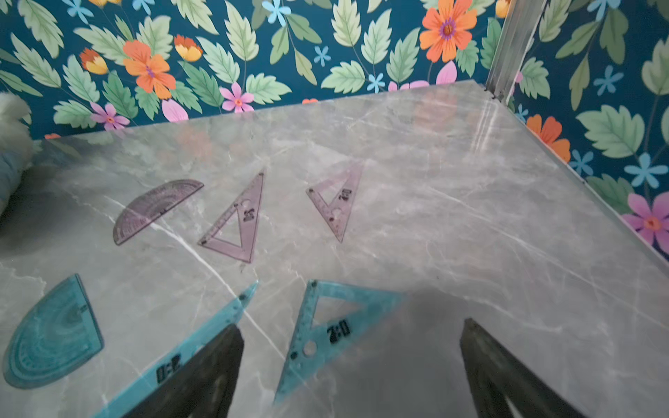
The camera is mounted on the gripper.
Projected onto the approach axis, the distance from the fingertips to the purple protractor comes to 185 mm.
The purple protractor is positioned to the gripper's left.
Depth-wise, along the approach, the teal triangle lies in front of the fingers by 58 mm.
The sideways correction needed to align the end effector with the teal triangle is 15 mm to the left.
